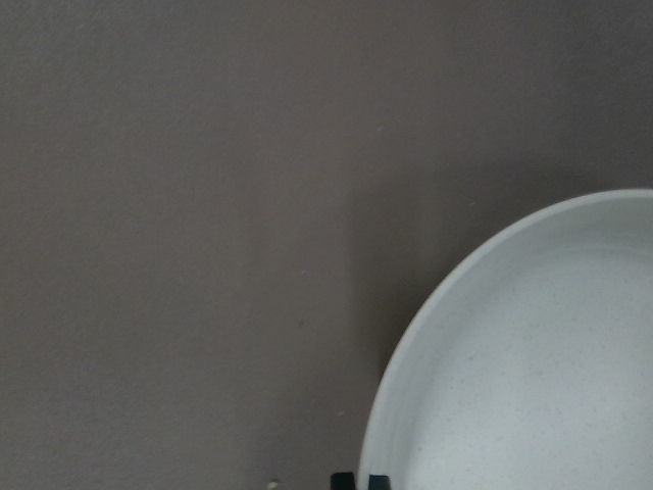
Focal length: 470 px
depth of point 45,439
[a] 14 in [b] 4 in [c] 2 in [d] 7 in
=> d
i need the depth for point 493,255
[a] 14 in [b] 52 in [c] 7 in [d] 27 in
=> c
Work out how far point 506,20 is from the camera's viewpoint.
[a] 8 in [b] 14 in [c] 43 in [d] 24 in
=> a
